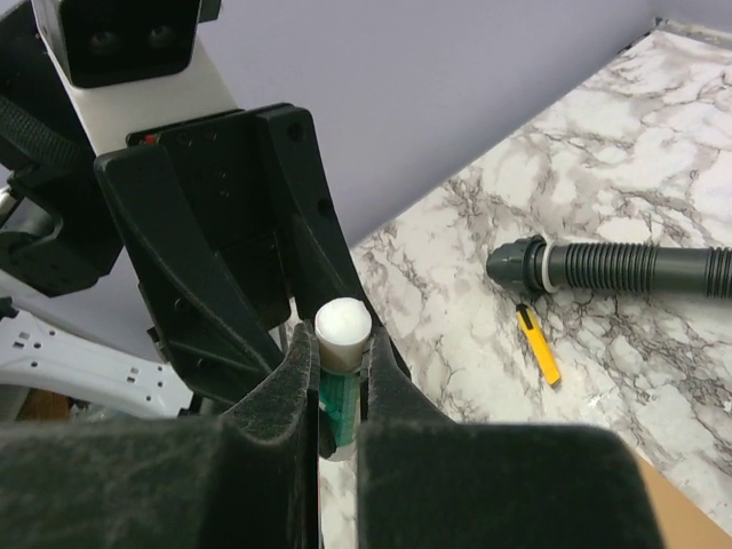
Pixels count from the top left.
What's the span of the white cap located at (341, 319) along its longest direction (mm)? Format: JSON
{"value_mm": 23}
Let me know the depth of the white cap located at (341, 319). (Unit: mm) Format: JSON
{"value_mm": 133}
How wide does the hand have to open to take the white cap located at (341, 319) (mm)? Format: JSON
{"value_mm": 15}
